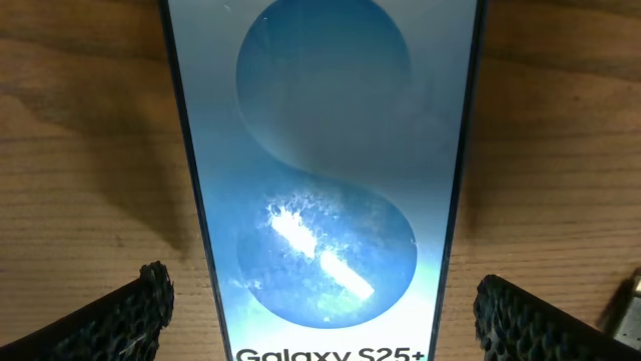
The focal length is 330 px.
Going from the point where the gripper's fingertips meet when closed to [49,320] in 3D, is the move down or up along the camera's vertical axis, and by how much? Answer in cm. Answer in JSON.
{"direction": "down", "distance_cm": 1.8}

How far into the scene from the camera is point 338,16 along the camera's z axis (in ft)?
0.244

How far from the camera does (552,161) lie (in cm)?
9.8

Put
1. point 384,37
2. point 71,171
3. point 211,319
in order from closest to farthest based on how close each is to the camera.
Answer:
point 384,37
point 71,171
point 211,319

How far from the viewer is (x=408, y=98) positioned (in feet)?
0.268

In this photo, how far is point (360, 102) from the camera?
0.082 meters

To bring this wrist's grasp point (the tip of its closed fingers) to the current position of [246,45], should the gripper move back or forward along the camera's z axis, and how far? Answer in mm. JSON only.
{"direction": "back", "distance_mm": 19}

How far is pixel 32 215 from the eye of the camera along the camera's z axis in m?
0.102

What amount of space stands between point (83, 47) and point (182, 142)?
0.034 m

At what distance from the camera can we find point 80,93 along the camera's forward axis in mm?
89

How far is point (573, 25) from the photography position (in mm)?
84

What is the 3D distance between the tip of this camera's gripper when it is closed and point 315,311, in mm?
15

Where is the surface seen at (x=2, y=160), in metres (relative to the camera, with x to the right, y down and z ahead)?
(-0.095, -0.006, 0.095)

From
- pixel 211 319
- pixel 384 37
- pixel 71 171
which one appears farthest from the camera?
pixel 211 319

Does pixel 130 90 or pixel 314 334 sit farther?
pixel 314 334

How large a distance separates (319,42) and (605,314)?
5.64 inches

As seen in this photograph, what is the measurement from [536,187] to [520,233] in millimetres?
17

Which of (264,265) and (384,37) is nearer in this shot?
(384,37)

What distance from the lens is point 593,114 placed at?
0.093 m

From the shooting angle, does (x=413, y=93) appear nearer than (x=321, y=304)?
Yes

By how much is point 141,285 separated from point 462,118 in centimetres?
9.6

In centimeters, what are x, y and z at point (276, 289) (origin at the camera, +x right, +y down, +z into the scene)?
(-1.5, 3.4, 10.3)

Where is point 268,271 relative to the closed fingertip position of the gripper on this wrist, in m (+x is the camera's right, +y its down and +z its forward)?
(-0.016, -0.006, 0.005)

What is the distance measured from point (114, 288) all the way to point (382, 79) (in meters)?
0.113

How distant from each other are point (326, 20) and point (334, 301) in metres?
0.082

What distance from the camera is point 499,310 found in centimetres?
8.6

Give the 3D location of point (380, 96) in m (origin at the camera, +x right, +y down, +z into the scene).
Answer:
(0.014, -0.021, 0.081)
